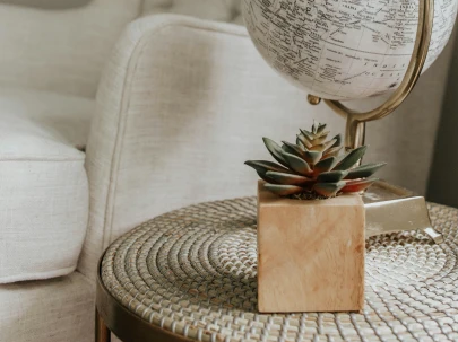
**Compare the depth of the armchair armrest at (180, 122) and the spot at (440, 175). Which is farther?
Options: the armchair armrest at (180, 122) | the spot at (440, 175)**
the spot at (440, 175)

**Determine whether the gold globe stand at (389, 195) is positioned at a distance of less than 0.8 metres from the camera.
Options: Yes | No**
No

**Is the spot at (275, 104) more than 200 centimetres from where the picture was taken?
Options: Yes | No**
No

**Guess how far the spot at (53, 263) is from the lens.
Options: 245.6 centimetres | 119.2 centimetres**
119.2 centimetres

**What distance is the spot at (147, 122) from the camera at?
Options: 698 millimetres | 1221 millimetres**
1221 millimetres

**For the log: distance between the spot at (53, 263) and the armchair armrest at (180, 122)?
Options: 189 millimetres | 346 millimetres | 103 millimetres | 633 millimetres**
189 millimetres

